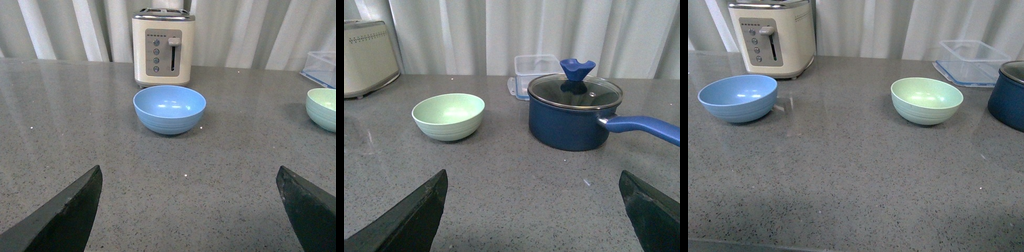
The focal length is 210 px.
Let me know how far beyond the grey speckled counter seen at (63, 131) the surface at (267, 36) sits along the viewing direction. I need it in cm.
34.9 cm
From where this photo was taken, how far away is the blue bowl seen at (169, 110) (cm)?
44.5 cm
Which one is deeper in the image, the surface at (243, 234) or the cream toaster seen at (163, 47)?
the cream toaster seen at (163, 47)
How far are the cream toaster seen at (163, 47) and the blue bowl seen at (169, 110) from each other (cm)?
16.1 cm
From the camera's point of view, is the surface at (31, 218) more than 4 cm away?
yes
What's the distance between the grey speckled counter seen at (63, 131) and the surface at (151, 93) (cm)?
18.4 cm
